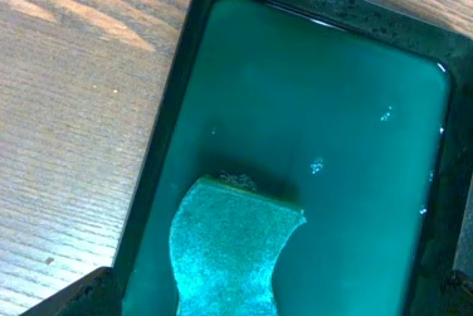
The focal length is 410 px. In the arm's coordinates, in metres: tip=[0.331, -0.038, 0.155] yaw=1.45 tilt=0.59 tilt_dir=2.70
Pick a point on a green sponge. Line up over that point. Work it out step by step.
Green sponge: pixel (233, 227)
Where the gripper would land: (226, 230)
Gap right in the picture ≈ 0.004 m
Gap up in the picture ≈ 0.001 m
Picture right, in the arm's axes = (cos(yaw), sin(yaw)) = (cos(1.45), sin(1.45)) = (0.121, 0.993)
Picture up, in the arm's axes = (-sin(yaw), cos(yaw)) = (-0.993, 0.121)
Move = gap right × picture right + gap up × picture up = 0.004 × (0.121, 0.993) + 0.001 × (-0.993, 0.121) = (-0.001, 0.004) m
Goal = tip + move = (0.331, -0.038) + (-0.001, 0.004) = (0.330, -0.034) m
Distance to move = √((-0.001)² + 0.004²) = 0.004 m
Lined up already (within 0.02 m)? 0.004 < 0.02, so yes
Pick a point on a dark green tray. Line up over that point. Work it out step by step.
Dark green tray: pixel (359, 22)
Where the gripper would land: (226, 230)
Gap right in the picture ≈ 0.081 m
Gap up in the picture ≈ 0.130 m
Picture right, in the arm's axes = (cos(yaw), sin(yaw)) = (cos(1.45), sin(1.45)) = (0.121, 0.993)
Picture up, in the arm's axes = (-sin(yaw), cos(yaw)) = (-0.993, 0.121)
Move = gap right × picture right + gap up × picture up = 0.081 × (0.121, 0.993) + 0.130 × (-0.993, 0.121) = (-0.119, 0.096) m
Goal = tip + move = (0.331, -0.038) + (-0.119, 0.096) = (0.212, 0.058) m
Distance to move = √((-0.119)² + 0.096²) = 0.153 m
Lined up already (within 0.02 m)? 0.153 ≥ 0.02, so no
